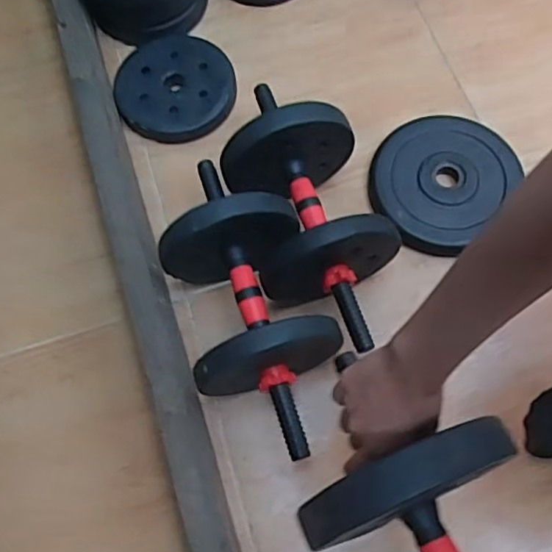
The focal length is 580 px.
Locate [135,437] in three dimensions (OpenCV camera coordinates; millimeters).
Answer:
(-175, 203, 738)

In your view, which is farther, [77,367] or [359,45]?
[359,45]

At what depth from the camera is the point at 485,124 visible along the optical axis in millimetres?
854

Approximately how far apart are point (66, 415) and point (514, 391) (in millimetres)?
572

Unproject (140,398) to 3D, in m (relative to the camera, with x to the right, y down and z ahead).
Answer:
(-0.173, 0.156, 0.755)

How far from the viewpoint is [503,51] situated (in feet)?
3.00

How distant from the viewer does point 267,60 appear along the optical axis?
0.92m

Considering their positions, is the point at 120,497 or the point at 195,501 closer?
the point at 195,501

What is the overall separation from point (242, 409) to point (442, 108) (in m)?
0.53

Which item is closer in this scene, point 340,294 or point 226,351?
point 226,351

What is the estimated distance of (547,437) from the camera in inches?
27.75

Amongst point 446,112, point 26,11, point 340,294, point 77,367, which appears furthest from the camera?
point 26,11

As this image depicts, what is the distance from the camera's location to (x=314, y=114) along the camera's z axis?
2.277 feet

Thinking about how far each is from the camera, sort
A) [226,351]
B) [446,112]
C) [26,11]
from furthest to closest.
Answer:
[26,11]
[446,112]
[226,351]

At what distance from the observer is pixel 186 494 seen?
623 millimetres

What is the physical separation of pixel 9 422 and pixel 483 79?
0.84m

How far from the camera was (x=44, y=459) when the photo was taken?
73.6 cm

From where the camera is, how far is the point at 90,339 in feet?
2.57

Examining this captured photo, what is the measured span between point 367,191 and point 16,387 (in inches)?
21.00

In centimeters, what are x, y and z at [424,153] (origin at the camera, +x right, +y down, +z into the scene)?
(21.4, -17.7, 83.1)

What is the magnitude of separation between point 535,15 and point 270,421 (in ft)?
2.55

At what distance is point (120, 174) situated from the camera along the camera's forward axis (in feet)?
2.56

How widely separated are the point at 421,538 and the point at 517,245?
0.27 meters
